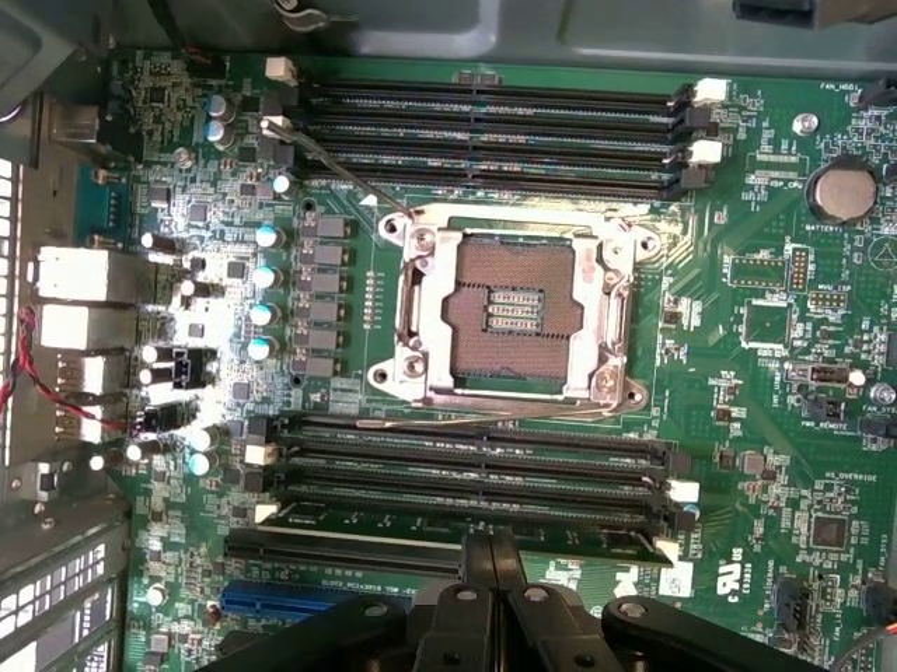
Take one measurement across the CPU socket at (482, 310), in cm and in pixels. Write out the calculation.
Actual size ≈ 8.3 cm
Endpoints: (397, 304), (627, 321)
Apparent size = sqrt((627 - 397)^2 + (321 - 304)^2) = 231 px
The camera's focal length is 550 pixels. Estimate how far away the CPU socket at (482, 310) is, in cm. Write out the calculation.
Distance = focal length * actual size / apparent size = 550 * 8.3 / 231 = 19.8 cm
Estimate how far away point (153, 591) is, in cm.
21.4
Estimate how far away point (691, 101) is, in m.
0.186
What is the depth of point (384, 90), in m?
0.204
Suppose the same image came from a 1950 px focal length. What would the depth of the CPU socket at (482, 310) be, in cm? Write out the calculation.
Distance = focal length * actual size / apparent size = 1950 * 8.3 / 231 = 70.1 cm
